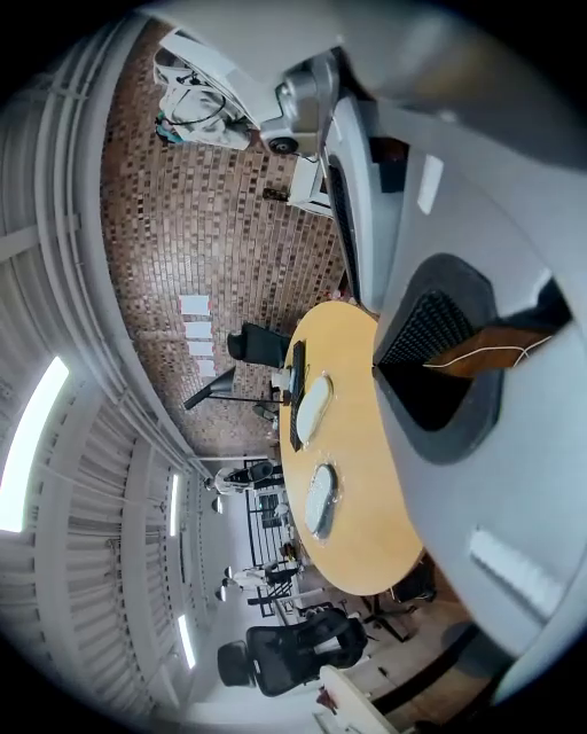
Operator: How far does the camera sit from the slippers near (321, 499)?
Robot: 16.1 in
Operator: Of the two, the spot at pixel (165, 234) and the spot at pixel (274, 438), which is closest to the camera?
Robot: The spot at pixel (165, 234)
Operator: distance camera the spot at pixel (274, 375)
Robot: 33.7 in
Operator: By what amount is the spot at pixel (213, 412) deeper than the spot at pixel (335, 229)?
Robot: 65.4 in
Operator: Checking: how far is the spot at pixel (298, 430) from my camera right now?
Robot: 23.6 in
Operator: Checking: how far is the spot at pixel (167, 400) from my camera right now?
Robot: 98.5 in
